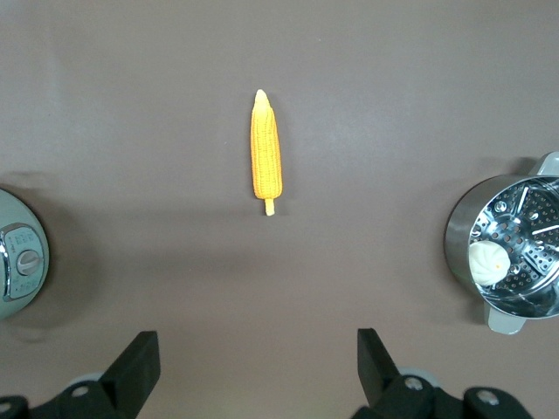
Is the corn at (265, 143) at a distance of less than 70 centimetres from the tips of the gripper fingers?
Yes.
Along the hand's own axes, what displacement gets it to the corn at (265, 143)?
1.2 centimetres to the left; 12.3 centimetres up; 40.3 centimetres forward.
